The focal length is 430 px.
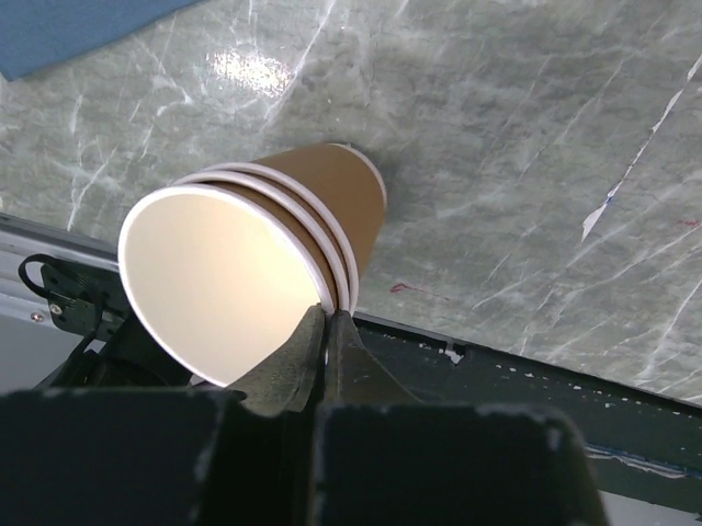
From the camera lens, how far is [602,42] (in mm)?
199

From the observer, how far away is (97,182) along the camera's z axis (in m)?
0.279

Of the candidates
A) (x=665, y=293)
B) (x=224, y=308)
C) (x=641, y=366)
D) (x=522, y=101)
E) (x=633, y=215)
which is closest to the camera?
(x=224, y=308)

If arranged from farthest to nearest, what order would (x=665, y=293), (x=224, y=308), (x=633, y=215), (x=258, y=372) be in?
(x=665, y=293)
(x=633, y=215)
(x=224, y=308)
(x=258, y=372)

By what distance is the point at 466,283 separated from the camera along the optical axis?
285 mm

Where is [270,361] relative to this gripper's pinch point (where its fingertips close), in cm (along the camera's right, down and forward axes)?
(-1.2, 0.4, -5.4)

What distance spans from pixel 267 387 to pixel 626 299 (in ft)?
0.907

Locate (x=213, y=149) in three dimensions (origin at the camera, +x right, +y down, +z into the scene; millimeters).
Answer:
(-81, -69, 256)

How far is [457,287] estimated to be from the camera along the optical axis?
0.288 meters

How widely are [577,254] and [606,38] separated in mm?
120

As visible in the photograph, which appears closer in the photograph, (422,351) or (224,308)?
(224,308)

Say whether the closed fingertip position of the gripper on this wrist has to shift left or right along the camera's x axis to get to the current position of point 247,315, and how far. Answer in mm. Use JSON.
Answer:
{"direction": "left", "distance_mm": 37}

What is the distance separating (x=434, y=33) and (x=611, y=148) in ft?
0.364

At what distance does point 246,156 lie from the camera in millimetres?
255

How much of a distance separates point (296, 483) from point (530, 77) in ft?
0.715

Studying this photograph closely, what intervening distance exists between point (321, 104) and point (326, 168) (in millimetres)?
67

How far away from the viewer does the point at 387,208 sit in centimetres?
26.2

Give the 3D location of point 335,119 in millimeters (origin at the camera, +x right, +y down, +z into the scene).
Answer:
(-8, -80, 236)

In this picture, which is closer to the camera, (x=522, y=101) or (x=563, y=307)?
(x=522, y=101)

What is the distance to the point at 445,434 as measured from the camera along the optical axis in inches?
1.25

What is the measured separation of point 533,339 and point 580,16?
20.1 cm

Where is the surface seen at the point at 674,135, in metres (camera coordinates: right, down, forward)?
(0.166, -0.067, 0.217)

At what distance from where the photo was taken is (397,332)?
1.048ft

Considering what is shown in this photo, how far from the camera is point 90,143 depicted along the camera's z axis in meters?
0.264

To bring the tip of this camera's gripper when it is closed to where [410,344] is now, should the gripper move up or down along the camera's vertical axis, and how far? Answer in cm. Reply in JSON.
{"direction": "down", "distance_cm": 4.1}

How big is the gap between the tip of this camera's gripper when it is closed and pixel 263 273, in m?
0.047

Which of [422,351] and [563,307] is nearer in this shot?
[563,307]
